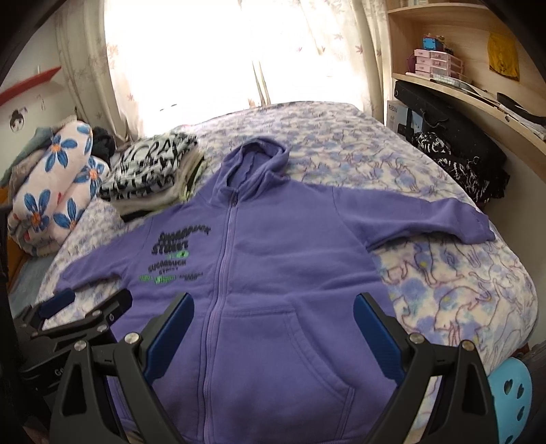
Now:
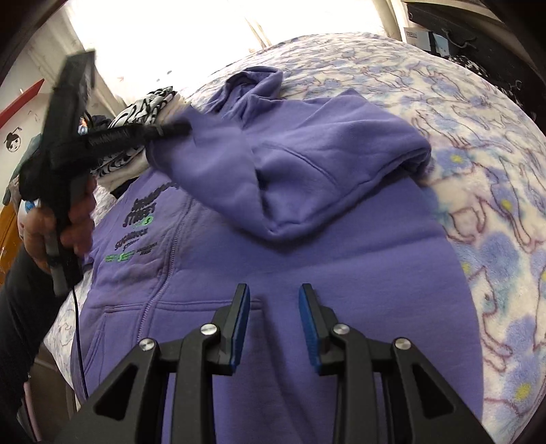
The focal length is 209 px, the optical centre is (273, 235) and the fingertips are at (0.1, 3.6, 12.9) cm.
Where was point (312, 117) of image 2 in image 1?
[315, 202]
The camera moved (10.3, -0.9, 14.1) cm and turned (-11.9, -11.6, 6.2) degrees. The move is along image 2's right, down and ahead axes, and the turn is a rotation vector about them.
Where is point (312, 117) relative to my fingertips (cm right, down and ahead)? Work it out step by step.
Match in image 1: (315, 202)
Lens distortion: too large to triangulate
Estimated depth ≈ 23.7 cm
Right of the camera ≈ 5.0 cm
Down from the camera ≈ -15.2 cm
Offset = (right, down, depth) − fingertips = (5.0, -15.2, 23.7) − (0.1, 3.6, 12.9) = (4.9, -18.8, 10.8) cm
If I closed now, would that point be between the fingertips? no
